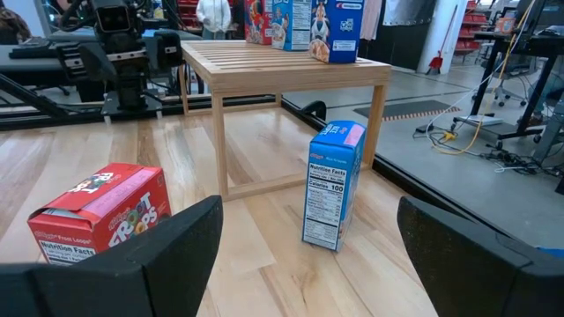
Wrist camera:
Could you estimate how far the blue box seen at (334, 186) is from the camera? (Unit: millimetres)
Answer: Roughly 272 millimetres.
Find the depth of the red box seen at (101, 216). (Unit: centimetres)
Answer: Roughly 16.1 centimetres.
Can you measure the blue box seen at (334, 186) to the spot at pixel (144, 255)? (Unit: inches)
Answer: Roughly 8.8 inches.
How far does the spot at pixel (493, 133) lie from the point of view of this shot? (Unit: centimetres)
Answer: Roughly 331.4 centimetres.
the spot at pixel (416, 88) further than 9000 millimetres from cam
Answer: No.
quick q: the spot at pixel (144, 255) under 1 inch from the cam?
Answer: No.
